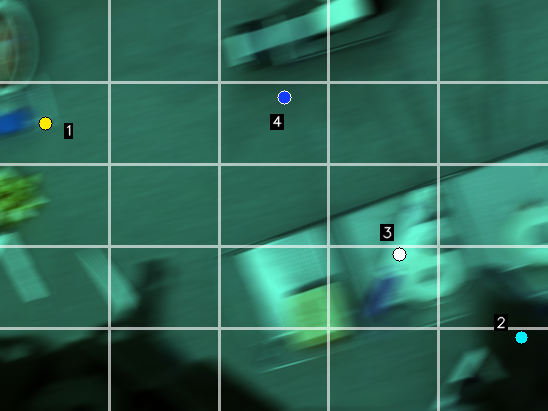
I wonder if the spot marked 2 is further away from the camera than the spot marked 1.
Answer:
no
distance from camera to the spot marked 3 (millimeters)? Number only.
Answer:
580
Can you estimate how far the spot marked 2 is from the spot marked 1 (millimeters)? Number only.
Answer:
591
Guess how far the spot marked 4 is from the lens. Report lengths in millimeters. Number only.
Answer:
582
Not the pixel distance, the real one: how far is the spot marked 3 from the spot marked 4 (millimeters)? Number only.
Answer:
198
